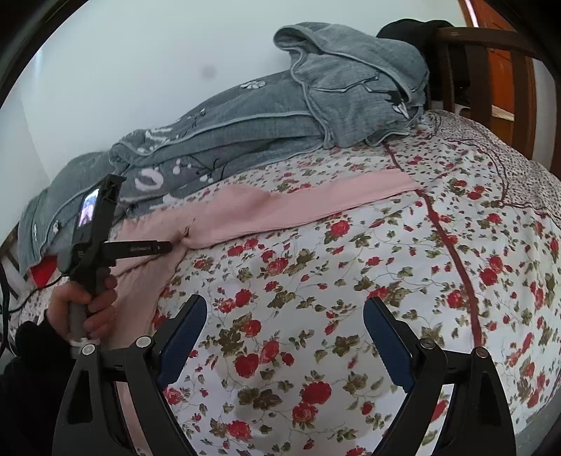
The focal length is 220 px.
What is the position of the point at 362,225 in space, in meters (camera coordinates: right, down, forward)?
(0.090, -0.016, 0.240)

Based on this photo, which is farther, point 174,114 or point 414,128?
point 174,114

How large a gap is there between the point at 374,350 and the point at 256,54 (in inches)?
34.17

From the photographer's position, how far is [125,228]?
453 mm

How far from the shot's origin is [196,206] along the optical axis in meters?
0.439

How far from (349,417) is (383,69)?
538 mm

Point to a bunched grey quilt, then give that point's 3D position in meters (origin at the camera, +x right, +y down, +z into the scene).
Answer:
(281, 116), at (-0.008, -0.268, 0.419)

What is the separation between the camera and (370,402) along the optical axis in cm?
10.3

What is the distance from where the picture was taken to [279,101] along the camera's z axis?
420 mm

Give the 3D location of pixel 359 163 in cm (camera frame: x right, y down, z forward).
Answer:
(14.3, -14.4, 37.8)

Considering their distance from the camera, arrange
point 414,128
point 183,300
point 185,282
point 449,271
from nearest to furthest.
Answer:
point 449,271 < point 183,300 < point 185,282 < point 414,128

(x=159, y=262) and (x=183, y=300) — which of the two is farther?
(x=159, y=262)

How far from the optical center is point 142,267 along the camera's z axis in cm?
30.9

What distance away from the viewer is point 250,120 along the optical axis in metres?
0.423

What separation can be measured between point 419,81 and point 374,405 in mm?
593

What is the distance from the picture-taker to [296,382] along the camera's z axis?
5.15 inches

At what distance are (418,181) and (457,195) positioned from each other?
75 mm

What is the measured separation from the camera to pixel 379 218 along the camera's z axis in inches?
9.54
